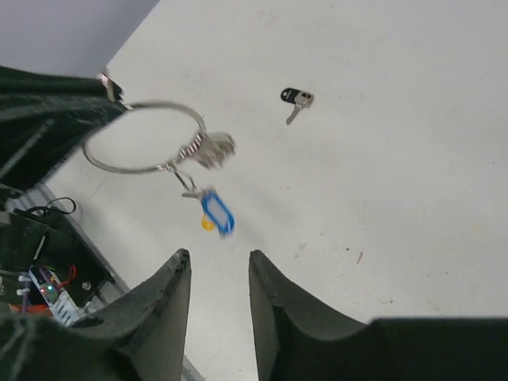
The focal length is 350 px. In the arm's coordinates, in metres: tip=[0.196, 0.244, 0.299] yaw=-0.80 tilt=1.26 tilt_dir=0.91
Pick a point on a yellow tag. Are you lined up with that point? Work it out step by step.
Yellow tag: pixel (208, 226)
Where the gripper would land if it went straight down: (319, 312)
Error right in the picture ~ -0.141 m
Error up in the picture ~ 0.120 m
Picture right, in the arm's axes = (cos(yaw), sin(yaw)) = (cos(-0.80), sin(-0.80)) = (0.697, -0.717)
Picture up, in the arm's axes = (-sin(yaw), cos(yaw)) = (0.717, 0.697)
Move = error right * picture right + error up * picture up = -0.141 * (0.697, -0.717) + 0.120 * (0.717, 0.697) = (-0.012, 0.185) m
Target = tip + move = (0.196, 0.244) + (-0.012, 0.185) = (0.184, 0.429) m
Length of the move = sqrt((-0.012)**2 + 0.185**2) = 0.185 m
Lined up (within 0.02 m)? 0.185 >= 0.02, so no
